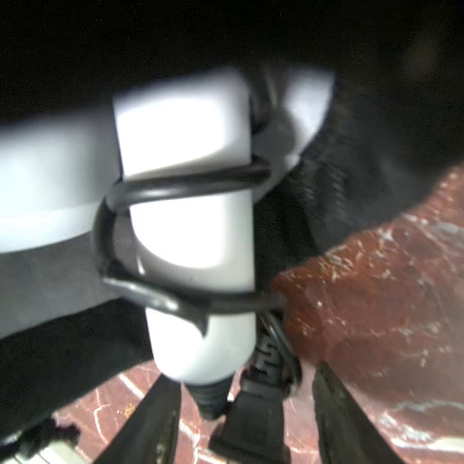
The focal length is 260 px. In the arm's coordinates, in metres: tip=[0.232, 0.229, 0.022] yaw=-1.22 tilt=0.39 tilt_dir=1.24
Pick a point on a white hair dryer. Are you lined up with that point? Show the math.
White hair dryer: at (184, 221)
Where the gripper would land: (258, 346)
Gap right in the image ≈ -0.005 m
Gap up in the image ≈ 0.058 m
Image right, in the arm's axes = (cos(yaw), sin(yaw)) = (cos(-1.22), sin(-1.22)) = (0.344, -0.939)
Image up, in the arm's axes = (-sin(yaw), cos(yaw)) = (0.939, 0.344)
Move = gap right * image right + gap up * image up = -0.005 * (0.344, -0.939) + 0.058 * (0.939, 0.344) = (0.053, 0.025) m
Target = tip + move = (0.232, 0.229) + (0.053, 0.025) = (0.285, 0.254) m
Distance to move = sqrt(0.053^2 + 0.025^2) = 0.059 m
Lined up (within 0.02 m)? 0.059 >= 0.02, so no
